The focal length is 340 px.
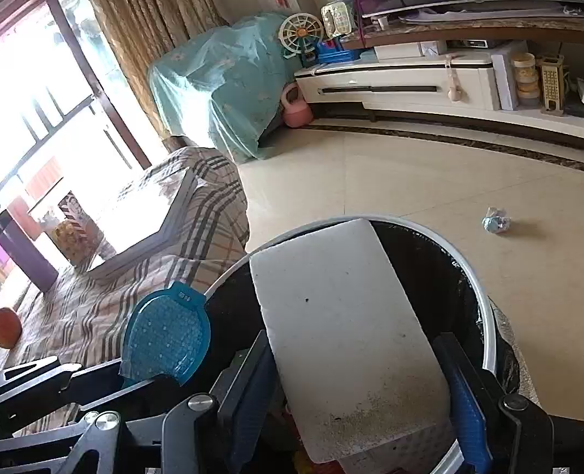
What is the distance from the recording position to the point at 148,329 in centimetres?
15.4

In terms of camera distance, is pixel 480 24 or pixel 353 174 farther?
pixel 353 174

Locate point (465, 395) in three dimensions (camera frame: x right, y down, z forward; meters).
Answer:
(0.044, 0.042, 0.072)

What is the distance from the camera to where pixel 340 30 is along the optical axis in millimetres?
1452

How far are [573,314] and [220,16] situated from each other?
298.9cm

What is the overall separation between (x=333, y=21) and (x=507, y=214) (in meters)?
1.32

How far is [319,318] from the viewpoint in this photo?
10.3 centimetres

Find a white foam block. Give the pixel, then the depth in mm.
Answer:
(340, 329), 99 mm

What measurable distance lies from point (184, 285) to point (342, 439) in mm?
116

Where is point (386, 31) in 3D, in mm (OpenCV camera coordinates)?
(354, -865, 1169)

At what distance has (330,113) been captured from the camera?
5.822 ft

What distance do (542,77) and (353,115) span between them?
995 mm

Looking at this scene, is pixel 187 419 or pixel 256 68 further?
pixel 256 68

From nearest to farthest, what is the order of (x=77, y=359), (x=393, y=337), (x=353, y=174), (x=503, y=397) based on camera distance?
(x=503, y=397) < (x=393, y=337) < (x=77, y=359) < (x=353, y=174)

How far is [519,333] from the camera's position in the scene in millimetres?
544

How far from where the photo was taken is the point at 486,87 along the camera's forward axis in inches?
36.77

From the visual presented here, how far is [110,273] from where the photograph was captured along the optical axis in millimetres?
416

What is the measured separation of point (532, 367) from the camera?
0.48 meters
